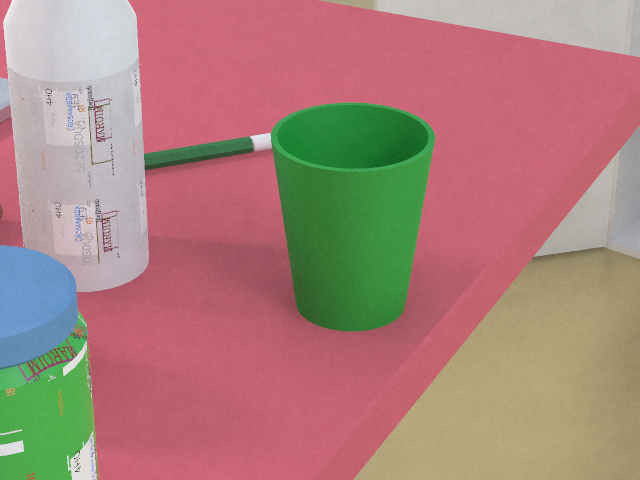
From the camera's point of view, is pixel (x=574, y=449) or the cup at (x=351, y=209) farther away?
Pixel (x=574, y=449) is deeper.
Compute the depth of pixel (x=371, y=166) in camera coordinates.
Roughly 825 mm.
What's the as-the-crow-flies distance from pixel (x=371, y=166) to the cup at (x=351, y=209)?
approx 67 mm
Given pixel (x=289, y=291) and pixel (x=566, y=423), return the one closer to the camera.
Pixel (x=289, y=291) is in front.
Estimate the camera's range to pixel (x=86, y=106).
790 mm or so.
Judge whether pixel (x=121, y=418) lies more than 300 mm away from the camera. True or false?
true
